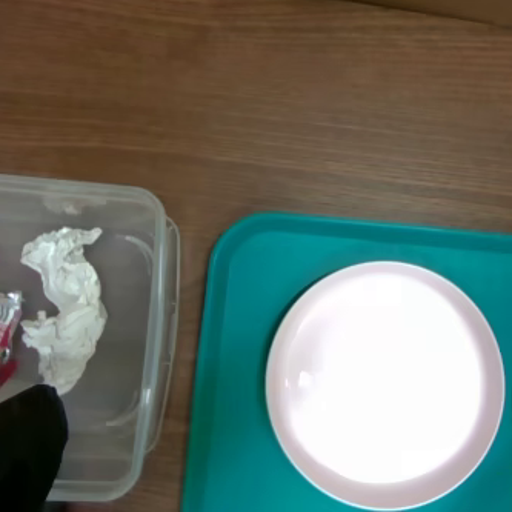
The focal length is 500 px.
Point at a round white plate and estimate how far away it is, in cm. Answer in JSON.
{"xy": [386, 371], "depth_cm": 40.1}
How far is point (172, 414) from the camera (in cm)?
39.1
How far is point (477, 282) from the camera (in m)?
0.422
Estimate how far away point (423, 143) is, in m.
0.440
